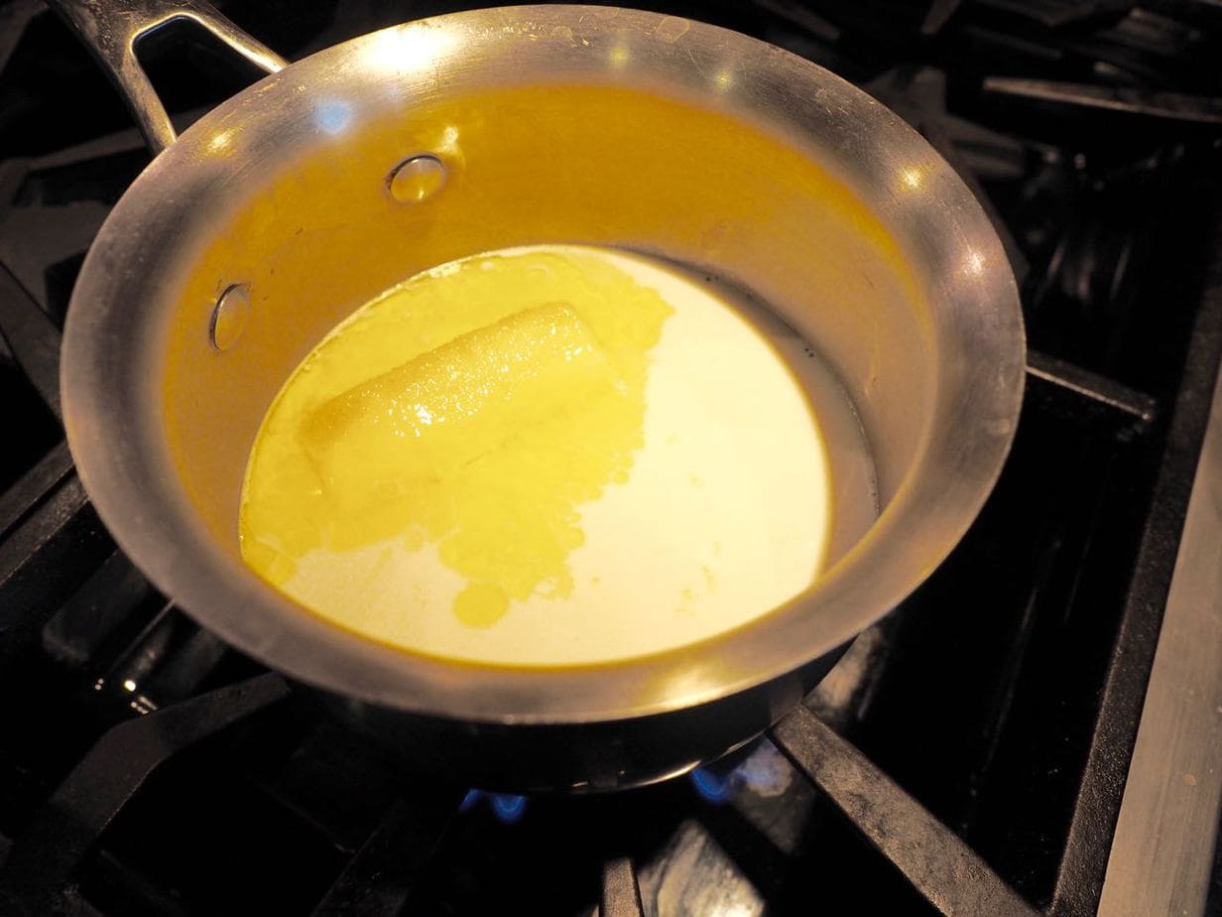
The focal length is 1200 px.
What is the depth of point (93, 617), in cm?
32.7
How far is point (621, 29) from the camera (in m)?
0.298
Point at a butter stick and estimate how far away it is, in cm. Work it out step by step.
Location: (452, 404)
Endpoints: (315, 467), (594, 340)
Size in the image = √((594 − 315)² + (467 − 340)²) = 307 px
Real size ≈ 8.0 cm
Depth = focal length × real size ÷ size in the image = 1200 × 8.0 ÷ 307 = 31.3 cm
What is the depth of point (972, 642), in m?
0.328
